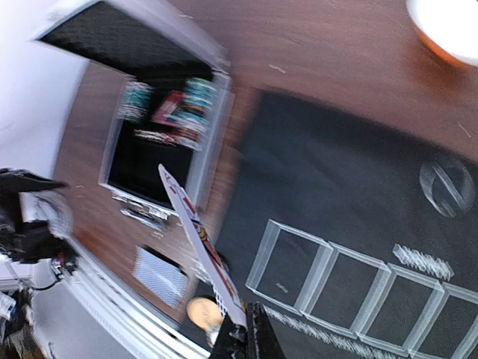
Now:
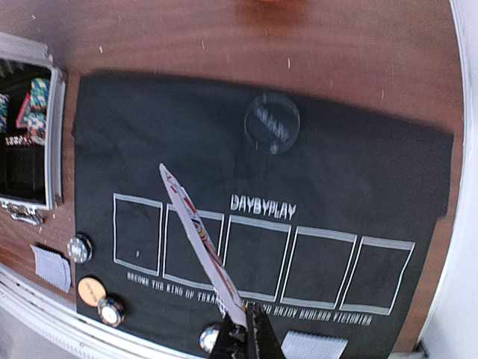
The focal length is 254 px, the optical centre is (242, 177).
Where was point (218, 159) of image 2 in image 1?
[395, 210]
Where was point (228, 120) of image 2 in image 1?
[410, 174]
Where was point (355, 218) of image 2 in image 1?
out of view
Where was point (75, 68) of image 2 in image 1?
[245, 79]
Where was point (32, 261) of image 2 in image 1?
[132, 262]
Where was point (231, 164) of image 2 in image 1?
[406, 216]
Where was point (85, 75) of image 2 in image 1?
[263, 91]
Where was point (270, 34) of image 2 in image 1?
[449, 98]
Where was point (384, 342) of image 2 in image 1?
out of view
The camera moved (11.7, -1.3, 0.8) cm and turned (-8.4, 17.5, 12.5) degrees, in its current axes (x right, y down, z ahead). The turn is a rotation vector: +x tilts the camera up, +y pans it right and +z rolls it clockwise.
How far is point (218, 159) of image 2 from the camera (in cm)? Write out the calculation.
Same point in image 1: (395, 210)
Lens distortion: too large to triangulate
Depth by eye ≈ 28.4 cm
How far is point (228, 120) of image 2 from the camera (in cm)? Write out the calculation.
Same point in image 1: (410, 174)
Lens distortion: too large to triangulate
Depth by eye ≈ 27.9 cm
